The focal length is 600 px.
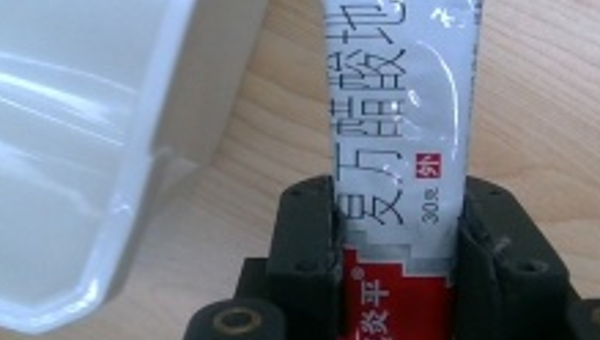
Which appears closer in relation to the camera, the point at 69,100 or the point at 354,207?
the point at 354,207

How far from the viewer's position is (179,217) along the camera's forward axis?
0.885ft

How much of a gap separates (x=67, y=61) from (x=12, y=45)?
0.079 ft

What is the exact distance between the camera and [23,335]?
29.3 cm

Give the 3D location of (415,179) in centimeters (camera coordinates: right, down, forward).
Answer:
(1.7, 0.1, 8.8)

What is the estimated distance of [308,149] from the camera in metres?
0.256

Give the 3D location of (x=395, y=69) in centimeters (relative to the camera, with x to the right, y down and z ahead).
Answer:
(1.4, -1.4, 8.4)

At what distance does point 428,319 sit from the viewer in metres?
0.093

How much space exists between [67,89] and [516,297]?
23.2 cm

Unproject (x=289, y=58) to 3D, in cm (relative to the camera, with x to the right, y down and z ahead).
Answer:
(-0.4, -4.6, 25.0)

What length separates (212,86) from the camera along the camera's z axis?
20.0 cm

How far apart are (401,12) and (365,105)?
0.54 inches

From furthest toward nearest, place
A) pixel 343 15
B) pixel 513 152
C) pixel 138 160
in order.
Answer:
pixel 513 152 → pixel 138 160 → pixel 343 15

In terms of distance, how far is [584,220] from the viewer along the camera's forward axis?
9.74 inches

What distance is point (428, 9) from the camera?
0.081 meters

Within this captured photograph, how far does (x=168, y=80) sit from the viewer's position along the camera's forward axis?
130 mm

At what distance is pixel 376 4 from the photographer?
81 mm

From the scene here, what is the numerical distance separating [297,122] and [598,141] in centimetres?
12.7

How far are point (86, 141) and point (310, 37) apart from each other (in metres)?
0.107

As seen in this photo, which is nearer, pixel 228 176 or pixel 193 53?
pixel 193 53

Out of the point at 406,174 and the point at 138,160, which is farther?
the point at 138,160

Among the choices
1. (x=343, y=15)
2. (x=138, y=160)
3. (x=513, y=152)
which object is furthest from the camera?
(x=513, y=152)

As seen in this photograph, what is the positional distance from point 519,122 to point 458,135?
0.172m
